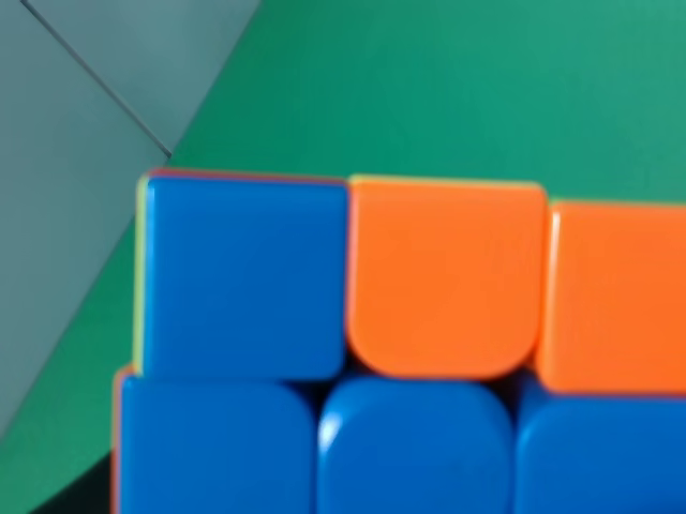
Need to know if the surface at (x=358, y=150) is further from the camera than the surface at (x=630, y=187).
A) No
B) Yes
B) Yes
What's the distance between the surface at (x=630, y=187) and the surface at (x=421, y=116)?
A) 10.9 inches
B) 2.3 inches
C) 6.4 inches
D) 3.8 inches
C) 6.4 inches
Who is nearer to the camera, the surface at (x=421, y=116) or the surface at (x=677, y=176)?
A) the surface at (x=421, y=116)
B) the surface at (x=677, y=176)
B) the surface at (x=677, y=176)
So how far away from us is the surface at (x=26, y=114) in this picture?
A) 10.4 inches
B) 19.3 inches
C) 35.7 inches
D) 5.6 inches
B) 19.3 inches
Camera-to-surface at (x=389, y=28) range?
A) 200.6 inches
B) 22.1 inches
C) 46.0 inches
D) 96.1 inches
B) 22.1 inches
